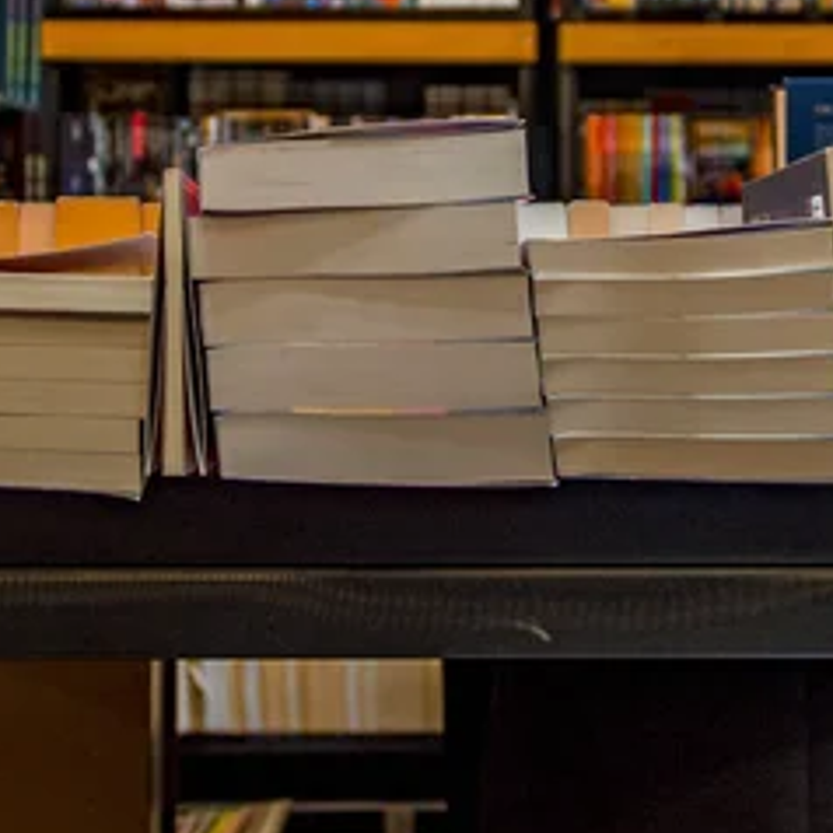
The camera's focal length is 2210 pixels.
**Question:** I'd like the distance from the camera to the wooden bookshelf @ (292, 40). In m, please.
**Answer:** 4.00 metres

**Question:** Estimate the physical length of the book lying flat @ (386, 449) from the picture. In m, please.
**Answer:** 0.21 metres

